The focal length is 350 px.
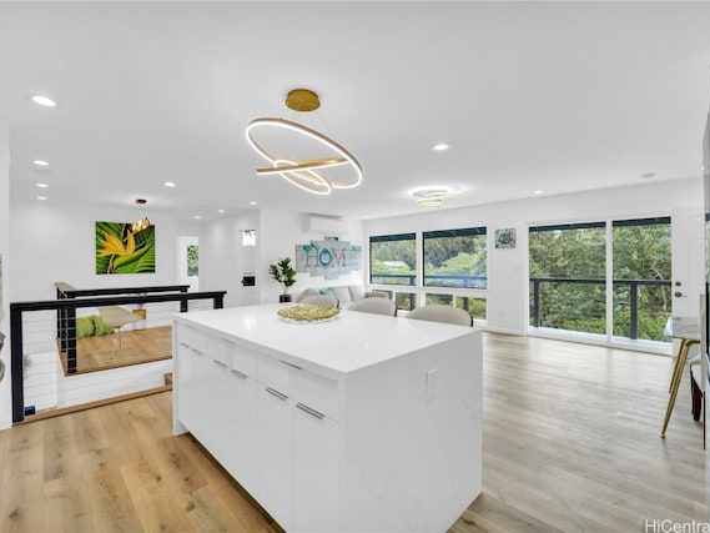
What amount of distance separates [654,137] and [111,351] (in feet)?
20.8

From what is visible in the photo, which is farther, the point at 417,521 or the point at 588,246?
the point at 588,246

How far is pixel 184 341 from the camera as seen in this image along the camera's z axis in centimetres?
241

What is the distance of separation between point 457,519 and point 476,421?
18.3 inches

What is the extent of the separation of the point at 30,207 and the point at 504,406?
7.84 m

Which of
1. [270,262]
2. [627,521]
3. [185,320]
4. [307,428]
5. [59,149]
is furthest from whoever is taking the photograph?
[270,262]

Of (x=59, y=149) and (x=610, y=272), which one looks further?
(x=610, y=272)

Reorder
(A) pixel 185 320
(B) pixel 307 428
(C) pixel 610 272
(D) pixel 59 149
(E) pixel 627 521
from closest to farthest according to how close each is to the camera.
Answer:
(B) pixel 307 428 → (E) pixel 627 521 → (A) pixel 185 320 → (D) pixel 59 149 → (C) pixel 610 272

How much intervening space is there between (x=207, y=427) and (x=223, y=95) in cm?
211

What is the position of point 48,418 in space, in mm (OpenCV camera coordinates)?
(-2442, 1210, 2755)

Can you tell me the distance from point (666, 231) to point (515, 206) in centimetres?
203

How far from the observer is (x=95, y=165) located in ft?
12.7

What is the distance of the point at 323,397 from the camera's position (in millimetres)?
1270

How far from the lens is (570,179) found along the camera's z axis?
4628mm

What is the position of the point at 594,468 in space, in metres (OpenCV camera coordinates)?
(1.44, 1.22, 2.16)

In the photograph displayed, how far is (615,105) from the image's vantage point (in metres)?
2.50

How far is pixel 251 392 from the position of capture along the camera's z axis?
1.69 metres

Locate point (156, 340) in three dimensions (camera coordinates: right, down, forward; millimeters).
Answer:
(-2947, 1092, 5175)

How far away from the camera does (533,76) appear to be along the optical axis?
6.90ft

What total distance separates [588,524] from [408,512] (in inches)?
37.9

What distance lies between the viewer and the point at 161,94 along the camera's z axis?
2266mm

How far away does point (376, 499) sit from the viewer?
1305 millimetres
